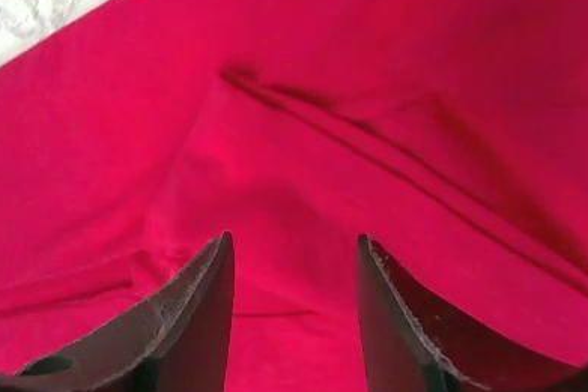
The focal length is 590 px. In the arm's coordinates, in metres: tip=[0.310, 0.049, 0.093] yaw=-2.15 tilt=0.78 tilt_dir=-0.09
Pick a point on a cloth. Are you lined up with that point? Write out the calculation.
Cloth: pixel (405, 57)
Spot straight below the gripper: (379, 193)
Error right in the image ≈ 0.010 m
Error up in the image ≈ 0.048 m
Image right, in the arm's axes = (cos(yaw), sin(yaw)) = (cos(-2.15), sin(-2.15)) = (-0.547, -0.837)
Image up, in the arm's axes = (-sin(yaw), cos(yaw)) = (0.837, -0.547)
Move = error right · image right + error up · image up = 0.010 · (-0.547, -0.837) + 0.048 · (0.837, -0.547) = (0.035, -0.035) m
Target = tip + move = (0.310, 0.049) + (0.035, -0.035) = (0.345, 0.014) m
Length of the move = √(0.035² + (-0.035)²) = 0.049 m
Lined up (within 0.02 m)? 0.049 ≥ 0.02, so no
